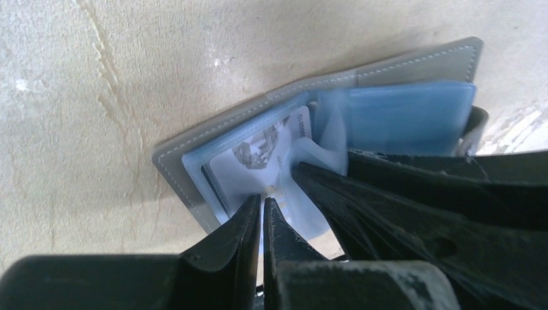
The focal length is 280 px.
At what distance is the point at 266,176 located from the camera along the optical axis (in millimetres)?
149

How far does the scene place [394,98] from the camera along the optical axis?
5.28 inches

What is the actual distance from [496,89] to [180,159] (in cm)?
22.5

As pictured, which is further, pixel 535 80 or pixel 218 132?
pixel 535 80

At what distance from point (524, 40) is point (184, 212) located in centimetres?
24.1

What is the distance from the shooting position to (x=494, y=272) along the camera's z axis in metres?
0.072

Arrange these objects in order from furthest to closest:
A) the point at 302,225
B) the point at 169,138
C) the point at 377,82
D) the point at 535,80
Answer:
1. the point at 535,80
2. the point at 302,225
3. the point at 377,82
4. the point at 169,138

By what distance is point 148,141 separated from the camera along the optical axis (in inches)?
4.77

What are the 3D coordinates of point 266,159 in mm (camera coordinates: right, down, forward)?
(-4, 2, 143)

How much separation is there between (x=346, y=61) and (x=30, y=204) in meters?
0.154

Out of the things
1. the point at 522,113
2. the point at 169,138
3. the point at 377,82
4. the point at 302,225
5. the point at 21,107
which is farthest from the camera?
the point at 522,113

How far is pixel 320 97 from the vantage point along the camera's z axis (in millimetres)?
136

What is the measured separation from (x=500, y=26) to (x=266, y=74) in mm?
149

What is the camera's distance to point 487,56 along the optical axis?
17.6cm

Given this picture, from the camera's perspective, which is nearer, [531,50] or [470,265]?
[470,265]

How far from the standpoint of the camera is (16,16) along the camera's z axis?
0.082 m

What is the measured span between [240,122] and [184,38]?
0.043 m

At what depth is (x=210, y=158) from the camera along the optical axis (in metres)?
0.132

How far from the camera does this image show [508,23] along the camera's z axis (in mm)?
166

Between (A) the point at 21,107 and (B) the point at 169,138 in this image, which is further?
(B) the point at 169,138

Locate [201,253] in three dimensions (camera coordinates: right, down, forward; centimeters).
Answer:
(-1.9, 2.7, 7.5)

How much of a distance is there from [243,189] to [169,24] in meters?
0.083

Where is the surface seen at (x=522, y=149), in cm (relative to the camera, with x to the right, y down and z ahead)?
(26.2, -0.6, 29.1)
